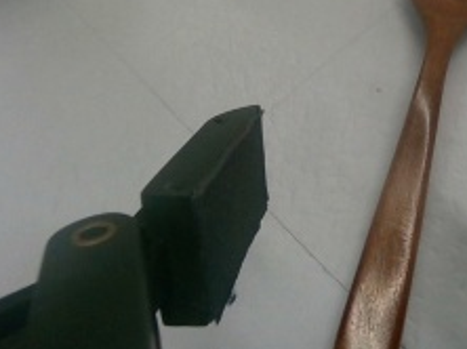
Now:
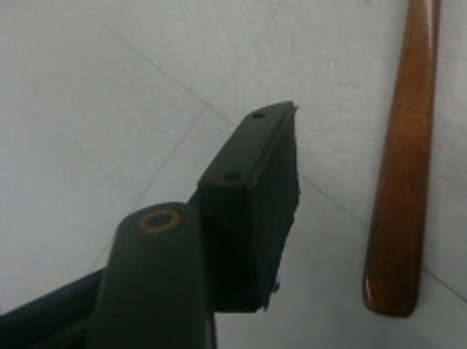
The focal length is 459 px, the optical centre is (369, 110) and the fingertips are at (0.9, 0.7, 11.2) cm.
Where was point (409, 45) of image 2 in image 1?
[410, 118]
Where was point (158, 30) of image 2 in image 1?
[189, 89]
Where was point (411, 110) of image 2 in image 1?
[407, 172]
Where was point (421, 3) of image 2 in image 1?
[425, 84]
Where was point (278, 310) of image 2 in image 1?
out of view
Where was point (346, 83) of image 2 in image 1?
[348, 151]
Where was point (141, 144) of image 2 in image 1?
[138, 180]
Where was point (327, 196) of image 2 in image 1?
[311, 255]
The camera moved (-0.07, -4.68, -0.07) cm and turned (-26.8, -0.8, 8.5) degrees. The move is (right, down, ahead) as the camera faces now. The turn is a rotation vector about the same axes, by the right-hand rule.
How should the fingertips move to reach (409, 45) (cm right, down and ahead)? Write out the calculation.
Same point in image 1: (410, 118)
Lens distortion: small
Corrected for the turn = (410, 118) rotated by (26.8, 0.8, -8.5) degrees = (405, -119)
Disparity in y = -119 - 45 = -164 px
Pixels from centre = -119 - 110 = -229 px
Depth = (focal length · move down - pixels from centre · move ahead) / disparity = (459 · (-4.68) - (-229) · (-0.07)) / (-164) = (-2148.12 - 16.03) / (-164) = -2164.15 / (-164) = 13.2 cm
Right of the camera = (x - centre x) · depth / focal length = (409 - 369) · 13.2 / 459 = 1.2 cm
Down from the camera = (y - centre y) · depth / focal length = (45 - 110) · 13.2 / 459 = -1.9 cm
From the fingertips = (right, down, depth) - fingertips = (1.2, -1.9, 13.2) - (0.9, 0.7, 11.2) = (0.3, -2.6, 2.0) cm
Between the fingers? no
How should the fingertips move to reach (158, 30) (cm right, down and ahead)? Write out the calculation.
Same point in image 1: (189, 89)
Lens distortion: small
Corrected for the turn = (189, 89) rotated by (26.8, 0.8, -8.5) degrees = (155, -115)
Disparity in y = -115 - 30 = -145 px
Pixels from centre = -115 - 110 = -225 px
Depth = (focal length · move down - pixels from centre · move ahead) / disparity = (459 · (-4.68) - (-225) · (-0.07)) / (-145) = (-2148.12 - 15.75) / (-145) = -2163.87 / (-145) = 14.9 cm
Right of the camera = (x - centre x) · depth / focal length = (158 - 369) · 14.9 / 459 = -6.8 cm
Down from the camera = (y - centre y) · depth / focal length = (30 - 110) · 14.9 / 459 = -2.6 cm
From the fingertips = (right, down, depth) - fingertips = (-6.8, -2.6, 14.9) - (0.9, 0.7, 11.2) = (-7.7, -3.3, 3.7) cm
Between the fingers? no
